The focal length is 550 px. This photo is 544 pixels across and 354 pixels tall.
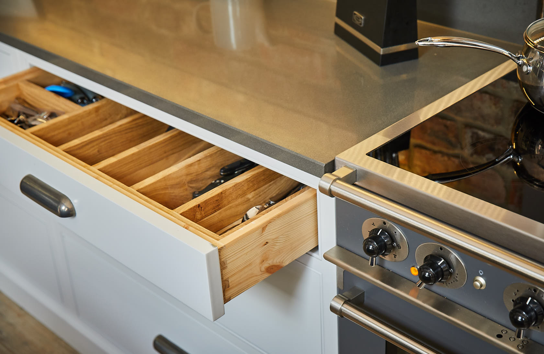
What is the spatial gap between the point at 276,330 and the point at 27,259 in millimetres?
924

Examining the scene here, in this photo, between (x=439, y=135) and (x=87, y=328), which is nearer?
(x=439, y=135)

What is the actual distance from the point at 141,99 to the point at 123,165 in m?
0.14

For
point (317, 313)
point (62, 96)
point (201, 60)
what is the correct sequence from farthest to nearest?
1. point (62, 96)
2. point (201, 60)
3. point (317, 313)

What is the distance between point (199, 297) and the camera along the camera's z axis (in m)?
0.80

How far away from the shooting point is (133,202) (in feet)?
2.81

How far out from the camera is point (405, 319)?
31.8 inches

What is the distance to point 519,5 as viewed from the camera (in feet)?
3.78

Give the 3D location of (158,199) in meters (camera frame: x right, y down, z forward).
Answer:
(-0.21, 0.04, 1.00)

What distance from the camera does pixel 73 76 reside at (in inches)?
48.4

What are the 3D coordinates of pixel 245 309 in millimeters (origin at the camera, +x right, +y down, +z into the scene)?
(-53, 266, 1098)

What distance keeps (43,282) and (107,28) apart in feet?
2.55

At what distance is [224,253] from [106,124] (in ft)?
2.11

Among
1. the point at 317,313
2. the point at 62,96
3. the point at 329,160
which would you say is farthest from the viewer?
the point at 62,96

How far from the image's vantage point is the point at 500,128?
0.91 m

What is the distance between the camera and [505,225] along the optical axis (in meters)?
0.63

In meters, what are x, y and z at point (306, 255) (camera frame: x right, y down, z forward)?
(0.06, 0.14, 0.95)

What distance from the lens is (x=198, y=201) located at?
2.97 feet

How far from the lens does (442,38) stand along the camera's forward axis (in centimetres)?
85

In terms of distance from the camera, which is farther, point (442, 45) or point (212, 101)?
point (212, 101)

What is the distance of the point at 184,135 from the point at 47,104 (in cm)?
41

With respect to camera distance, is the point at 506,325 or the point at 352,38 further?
the point at 352,38

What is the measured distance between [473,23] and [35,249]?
1295 millimetres
